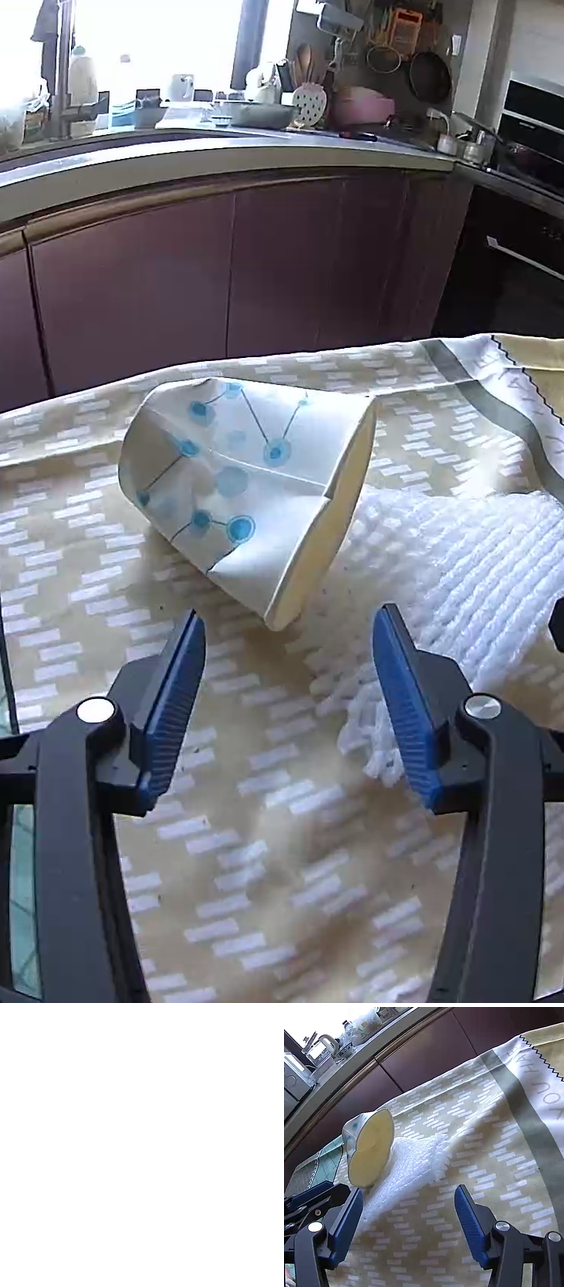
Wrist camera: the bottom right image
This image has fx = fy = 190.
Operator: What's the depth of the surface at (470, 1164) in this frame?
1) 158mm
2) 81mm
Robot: 1)
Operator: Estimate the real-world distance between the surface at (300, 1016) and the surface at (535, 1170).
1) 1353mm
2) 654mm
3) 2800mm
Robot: 1)
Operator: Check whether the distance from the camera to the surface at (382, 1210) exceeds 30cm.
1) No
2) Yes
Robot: 1)
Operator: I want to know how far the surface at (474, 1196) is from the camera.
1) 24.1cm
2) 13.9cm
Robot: 2)
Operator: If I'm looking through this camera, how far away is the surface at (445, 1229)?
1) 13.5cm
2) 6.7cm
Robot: 1)
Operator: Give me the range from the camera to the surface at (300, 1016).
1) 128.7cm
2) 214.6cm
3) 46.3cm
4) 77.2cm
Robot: 4)
